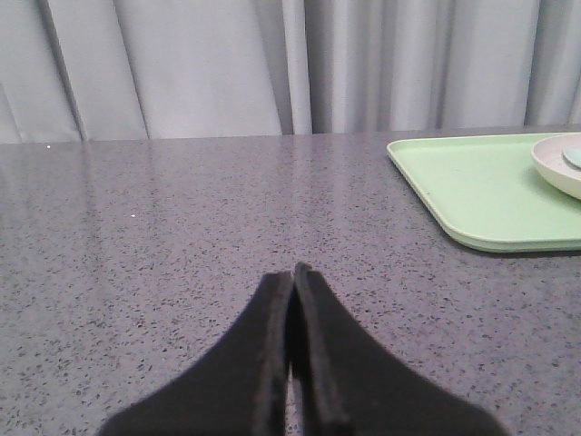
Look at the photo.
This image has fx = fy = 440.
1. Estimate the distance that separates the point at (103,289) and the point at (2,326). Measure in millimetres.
Approx. 57 millimetres.
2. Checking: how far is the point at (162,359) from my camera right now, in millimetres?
Approx. 226 millimetres.
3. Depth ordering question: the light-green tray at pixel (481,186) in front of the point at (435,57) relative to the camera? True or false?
True.
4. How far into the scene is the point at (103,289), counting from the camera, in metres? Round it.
Approx. 0.29 metres.
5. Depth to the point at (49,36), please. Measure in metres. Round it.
Approx. 0.59 metres.
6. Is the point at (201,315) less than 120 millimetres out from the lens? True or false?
False.
